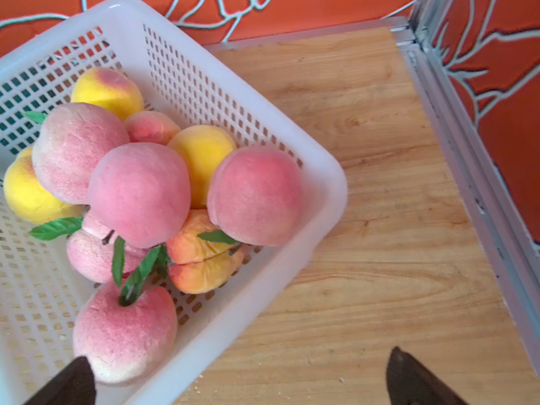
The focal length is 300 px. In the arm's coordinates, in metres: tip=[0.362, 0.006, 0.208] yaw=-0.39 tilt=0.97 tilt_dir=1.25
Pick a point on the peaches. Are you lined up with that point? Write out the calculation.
Peaches: at (141, 195)
Going straight down, the gripper lands at: (266, 377)
Offset right in the image ≈ -0.077 m
Offset up in the image ≈ 0.099 m
Image right, in the arm's axes = (cos(yaw), sin(yaw)) = (cos(-0.39), sin(-0.39)) = (0.925, -0.380)
Image up, in the arm's axes = (-sin(yaw), cos(yaw)) = (0.380, 0.925)
Move = offset right × image right + offset up × image up = -0.077 × (0.925, -0.380) + 0.099 × (0.380, 0.925) = (-0.034, 0.121) m
Goal = tip + move = (0.362, 0.006) + (-0.034, 0.121) = (0.328, 0.127) m
Length of the move = √((-0.034)² + 0.121²) = 0.126 m
Lined up (within 0.02 m)? 0.126 ≥ 0.02, so no
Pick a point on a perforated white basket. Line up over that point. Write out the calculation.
Perforated white basket: at (122, 3)
Going straight down, the gripper lands at: (266, 377)
Offset right in the image ≈ -0.148 m
Offset up in the image ≈ 0.347 m
Image right, in the arm's axes = (cos(yaw), sin(yaw)) = (cos(-0.39), sin(-0.39)) = (0.925, -0.380)
Image up, in the arm's axes = (-sin(yaw), cos(yaw)) = (0.380, 0.925)
Move = offset right × image right + offset up × image up = -0.148 × (0.925, -0.380) + 0.347 × (0.380, 0.925) = (-0.005, 0.377) m
Goal = tip + move = (0.362, 0.006) + (-0.005, 0.377) = (0.357, 0.383) m
Length of the move = √((-0.005)² + 0.377²) = 0.377 m
Already lined up (within 0.02 m)? 0.377 ≥ 0.02, so no
